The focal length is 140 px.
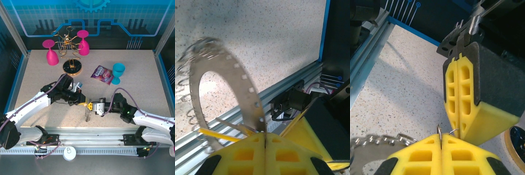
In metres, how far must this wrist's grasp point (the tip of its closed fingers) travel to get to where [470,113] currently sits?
0.026

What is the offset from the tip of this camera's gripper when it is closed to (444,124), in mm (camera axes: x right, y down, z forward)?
(15, 55, 253)

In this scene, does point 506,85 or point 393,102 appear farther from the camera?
point 393,102

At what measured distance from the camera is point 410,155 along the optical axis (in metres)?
0.067

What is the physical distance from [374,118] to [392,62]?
0.179 metres

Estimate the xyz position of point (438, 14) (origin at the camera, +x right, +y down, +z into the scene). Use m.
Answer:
(0.004, -0.306, 0.600)

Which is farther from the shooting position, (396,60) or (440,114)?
(396,60)

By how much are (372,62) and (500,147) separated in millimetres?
416

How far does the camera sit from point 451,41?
4.96 inches

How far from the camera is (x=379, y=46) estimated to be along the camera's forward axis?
16.63 inches

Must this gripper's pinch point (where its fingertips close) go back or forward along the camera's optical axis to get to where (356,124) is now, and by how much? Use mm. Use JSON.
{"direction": "forward", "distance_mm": 149}

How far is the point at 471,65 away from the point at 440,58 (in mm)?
486

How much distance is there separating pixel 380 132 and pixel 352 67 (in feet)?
0.554

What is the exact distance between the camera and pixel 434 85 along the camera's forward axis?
42.8cm

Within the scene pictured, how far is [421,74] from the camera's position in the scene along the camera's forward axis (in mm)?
428

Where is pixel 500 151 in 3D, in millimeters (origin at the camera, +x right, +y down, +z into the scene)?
(173, 176, 386)

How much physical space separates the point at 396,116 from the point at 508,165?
0.316 m

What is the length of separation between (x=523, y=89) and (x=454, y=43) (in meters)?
0.067

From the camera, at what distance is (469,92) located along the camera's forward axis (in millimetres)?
98

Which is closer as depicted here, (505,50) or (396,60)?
(505,50)

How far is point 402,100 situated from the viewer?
12.89 inches

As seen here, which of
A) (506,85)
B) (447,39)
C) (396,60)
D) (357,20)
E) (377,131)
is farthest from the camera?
(396,60)

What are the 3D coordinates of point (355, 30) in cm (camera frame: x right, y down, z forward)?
(-17.6, -12.2, 30.6)

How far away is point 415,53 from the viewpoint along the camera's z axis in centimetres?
48.8

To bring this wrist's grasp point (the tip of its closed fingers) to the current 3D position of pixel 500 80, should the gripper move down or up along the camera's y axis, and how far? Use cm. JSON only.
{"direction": "up", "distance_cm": 4.0}

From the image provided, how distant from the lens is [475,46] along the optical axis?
3.36 inches

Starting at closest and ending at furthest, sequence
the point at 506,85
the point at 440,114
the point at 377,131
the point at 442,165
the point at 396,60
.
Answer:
the point at 442,165
the point at 506,85
the point at 377,131
the point at 440,114
the point at 396,60
